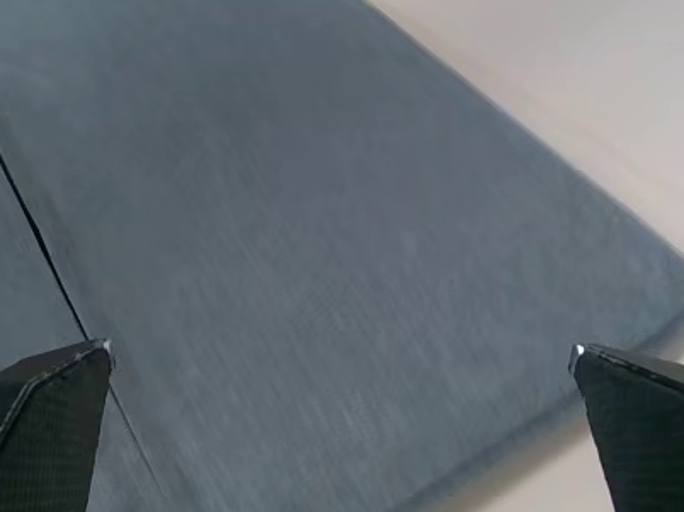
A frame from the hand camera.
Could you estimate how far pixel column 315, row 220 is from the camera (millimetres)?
239 millimetres
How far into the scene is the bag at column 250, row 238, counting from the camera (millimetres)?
233 millimetres
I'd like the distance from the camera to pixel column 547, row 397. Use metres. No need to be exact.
0.20 metres
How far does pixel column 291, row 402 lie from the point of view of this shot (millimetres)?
203 millimetres
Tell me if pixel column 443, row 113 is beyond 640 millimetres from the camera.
no
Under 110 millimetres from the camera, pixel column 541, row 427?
no
